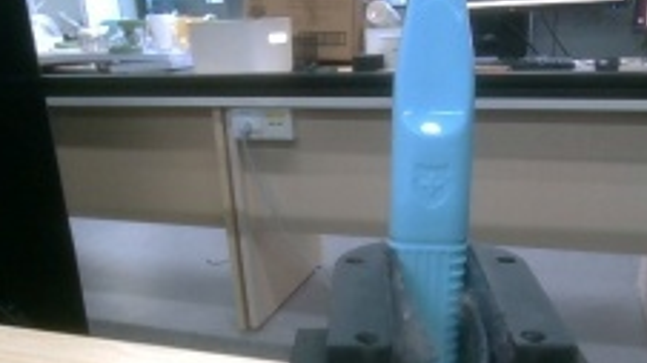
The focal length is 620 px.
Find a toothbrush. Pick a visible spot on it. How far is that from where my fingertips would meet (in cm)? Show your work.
Where the fingertips would meet: at (417, 290), depth ≈ 11.2 cm
Toothbrush: at (433, 75), depth ≈ 9.1 cm
Forward = object depth - fingertip depth = 9.1 - 11.2 = -2.1 cm
Right of the fingertips ≈ 0.1 cm
Down from the fingertips ≈ -3.3 cm
Total distance = sqrt(forward^2 + right^2 + down^2) = sqrt((-2.1)^2 + 0.1^2 + (-3.3)^2) = 3.9 cm
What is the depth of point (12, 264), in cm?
136.3
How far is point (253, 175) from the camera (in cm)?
171.7
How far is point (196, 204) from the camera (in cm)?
176.5
